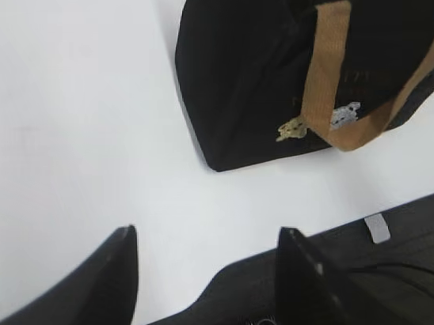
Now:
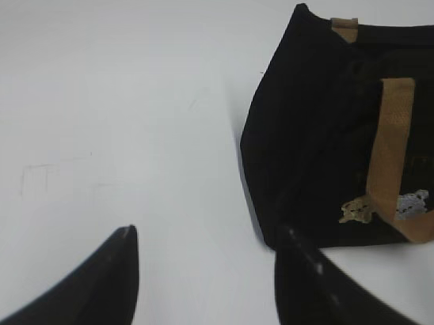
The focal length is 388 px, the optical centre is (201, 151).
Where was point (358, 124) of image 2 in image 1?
[293, 54]
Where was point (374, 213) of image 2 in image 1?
[309, 129]
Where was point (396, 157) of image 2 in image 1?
[330, 81]
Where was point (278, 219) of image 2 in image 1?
[219, 146]
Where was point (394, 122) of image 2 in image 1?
[328, 48]
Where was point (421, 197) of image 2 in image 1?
[353, 108]
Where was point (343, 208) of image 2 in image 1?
[279, 129]
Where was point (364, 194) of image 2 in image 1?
[299, 114]
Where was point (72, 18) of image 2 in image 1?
out of view
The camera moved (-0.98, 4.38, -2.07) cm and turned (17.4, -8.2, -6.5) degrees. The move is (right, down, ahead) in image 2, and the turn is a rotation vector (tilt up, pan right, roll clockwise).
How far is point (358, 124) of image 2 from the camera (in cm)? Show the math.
Match in image 1: (293, 54)
Lens distortion: small
Corrected for the turn = (293, 54) rotated by (-17.4, 8.2, 6.5) degrees = (355, 187)
Disparity in y = 187 - 124 = 63 px
Pixels from centre = 187 - 151 = 36 px
Depth = (focal length × move down - pixels from centre × move ahead) / disparity = (388 × 4.38 - 36 × (-2.07)) / 63 = (1699.44 - (-74.52)) / 63 = 1773.96 / 63 = 28.2 cm
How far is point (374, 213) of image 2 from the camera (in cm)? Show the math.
Match in image 1: (309, 129)
Lens distortion: small
Corrected for the turn = (309, 129) rotated by (-17.4, 8.2, 6.5) degrees = (372, 268)
Disparity in y = 268 - 213 = 55 px
Pixels from centre = 268 - 151 = 117 px
Depth = (focal length × move down - pixels from centre × move ahead) / disparity = (388 × 4.38 - 117 × (-2.07)) / 55 = (1699.44 - (-242.19)) / 55 = 1941.63 / 55 = 35.3 cm
